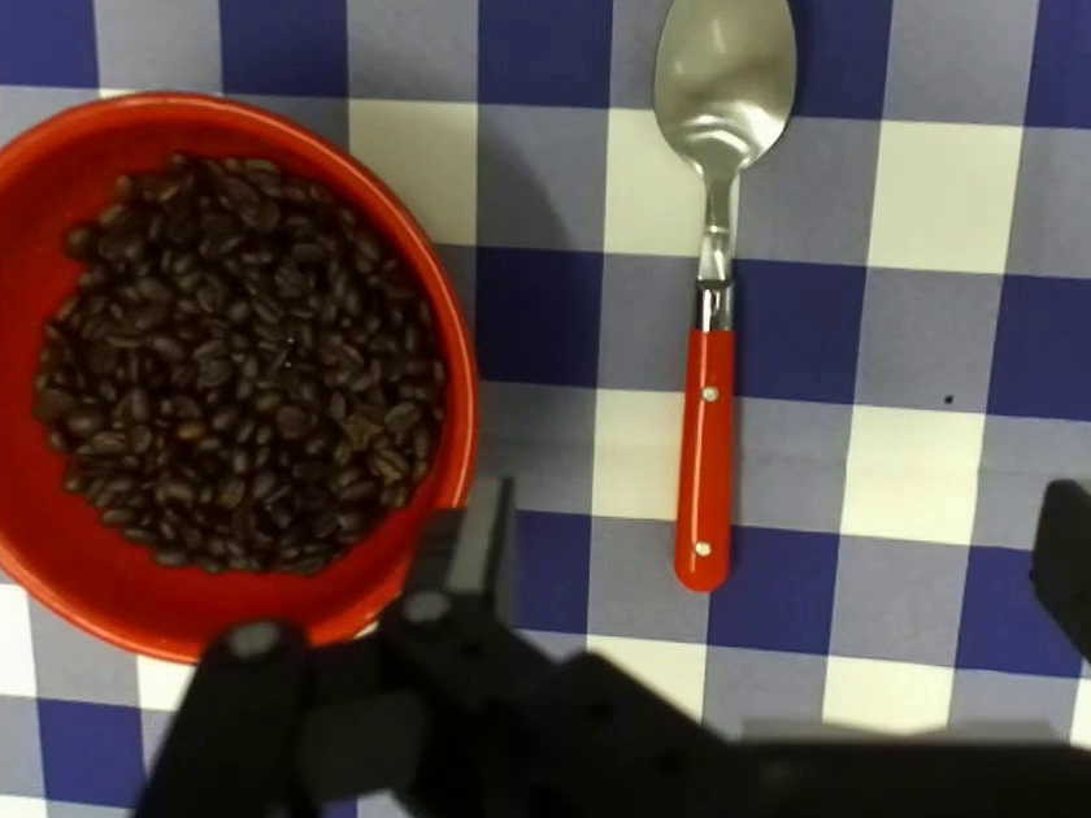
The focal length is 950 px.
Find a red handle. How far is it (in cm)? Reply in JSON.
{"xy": [711, 373], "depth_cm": 29.0}
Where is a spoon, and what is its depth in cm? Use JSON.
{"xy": [727, 31], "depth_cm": 26.8}
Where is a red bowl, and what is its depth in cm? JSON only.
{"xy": [0, 272], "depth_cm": 29.0}
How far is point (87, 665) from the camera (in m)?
0.347
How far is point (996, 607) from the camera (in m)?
0.309
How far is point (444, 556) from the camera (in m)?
0.131
